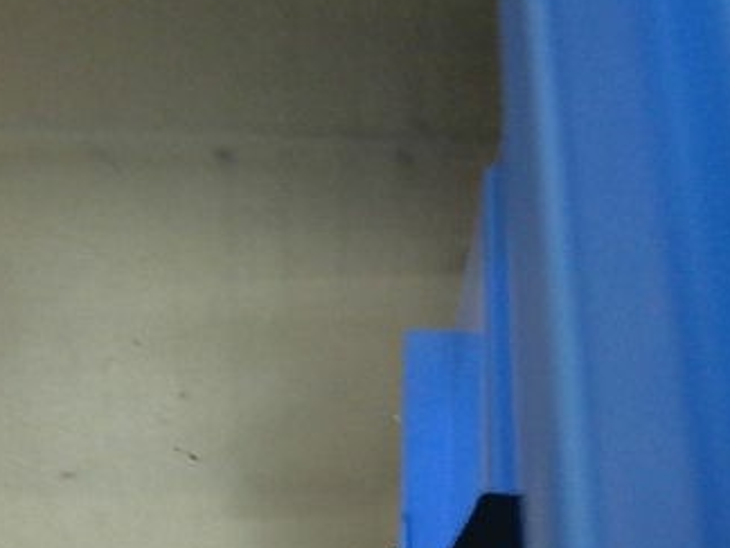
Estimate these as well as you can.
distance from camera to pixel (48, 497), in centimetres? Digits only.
43.7
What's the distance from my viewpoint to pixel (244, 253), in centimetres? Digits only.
36.3
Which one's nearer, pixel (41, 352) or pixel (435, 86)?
pixel (435, 86)
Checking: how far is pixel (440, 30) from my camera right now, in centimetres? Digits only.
31.4
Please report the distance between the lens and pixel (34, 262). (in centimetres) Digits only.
36.3
